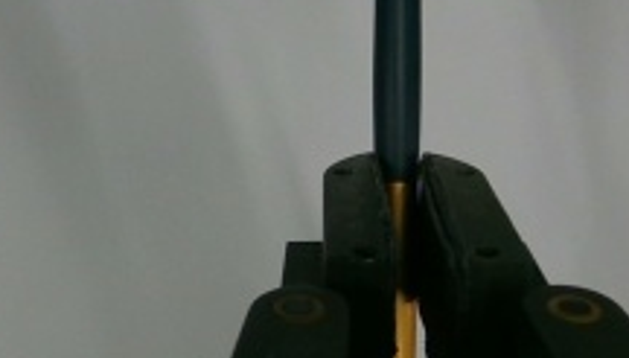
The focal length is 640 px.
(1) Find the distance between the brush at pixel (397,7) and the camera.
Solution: 9.0 cm.
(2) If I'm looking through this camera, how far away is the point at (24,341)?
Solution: 22.0 cm.
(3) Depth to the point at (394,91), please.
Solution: 9.2 cm.
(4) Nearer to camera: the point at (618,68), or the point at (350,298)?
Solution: The point at (350,298).
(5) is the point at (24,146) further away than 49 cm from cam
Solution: Nope.
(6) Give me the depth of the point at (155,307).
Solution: 22.1 cm.
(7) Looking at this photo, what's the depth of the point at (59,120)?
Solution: 21.5 cm.
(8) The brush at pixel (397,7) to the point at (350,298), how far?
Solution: 4.3 cm.
